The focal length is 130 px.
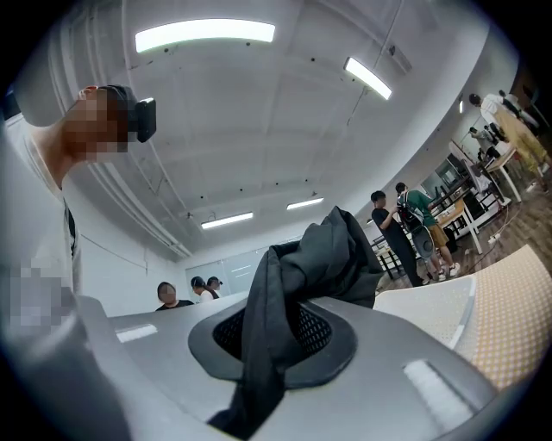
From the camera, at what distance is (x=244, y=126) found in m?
2.064

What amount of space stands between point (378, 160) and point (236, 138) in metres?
3.533

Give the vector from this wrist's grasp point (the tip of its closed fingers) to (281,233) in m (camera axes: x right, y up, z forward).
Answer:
(0.162, -0.306, 4.218)

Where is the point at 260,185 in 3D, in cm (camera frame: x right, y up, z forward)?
(-47.6, 105.7, 356.0)

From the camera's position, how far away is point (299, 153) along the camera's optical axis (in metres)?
3.075

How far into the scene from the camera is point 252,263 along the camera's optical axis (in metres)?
3.646

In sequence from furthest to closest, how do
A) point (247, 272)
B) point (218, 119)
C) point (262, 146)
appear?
point (247, 272)
point (262, 146)
point (218, 119)

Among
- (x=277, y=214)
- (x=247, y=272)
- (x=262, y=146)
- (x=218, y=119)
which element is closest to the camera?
(x=218, y=119)

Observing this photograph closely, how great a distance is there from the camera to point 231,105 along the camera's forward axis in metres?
1.662

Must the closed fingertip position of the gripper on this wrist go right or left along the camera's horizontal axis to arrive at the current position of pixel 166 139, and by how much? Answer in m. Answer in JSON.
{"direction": "left", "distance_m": 1.924}

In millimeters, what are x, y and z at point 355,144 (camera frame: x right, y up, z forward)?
(2350, 2361, 3190)

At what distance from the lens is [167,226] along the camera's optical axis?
3024 millimetres

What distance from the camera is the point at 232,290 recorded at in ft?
10.356

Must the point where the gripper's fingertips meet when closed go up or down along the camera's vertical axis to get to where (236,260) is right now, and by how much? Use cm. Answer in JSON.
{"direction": "down", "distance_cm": 103.4}

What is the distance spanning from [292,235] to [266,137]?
3.034 metres

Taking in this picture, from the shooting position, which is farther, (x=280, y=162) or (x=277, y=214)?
(x=277, y=214)

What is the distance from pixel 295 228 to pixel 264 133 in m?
3.096

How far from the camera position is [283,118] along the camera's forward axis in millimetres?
2161

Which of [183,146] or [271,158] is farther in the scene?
[271,158]

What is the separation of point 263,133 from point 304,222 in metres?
3.253

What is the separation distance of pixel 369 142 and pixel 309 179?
6.980ft

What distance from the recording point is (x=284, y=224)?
14.857 ft

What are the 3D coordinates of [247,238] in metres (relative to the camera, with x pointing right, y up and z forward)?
(-0.917, -0.476, 4.045)

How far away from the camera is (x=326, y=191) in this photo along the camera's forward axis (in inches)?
191.14

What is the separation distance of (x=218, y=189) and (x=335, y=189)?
12.830 ft

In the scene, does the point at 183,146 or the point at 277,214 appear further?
the point at 277,214

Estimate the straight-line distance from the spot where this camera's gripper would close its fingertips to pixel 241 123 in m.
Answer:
2.744
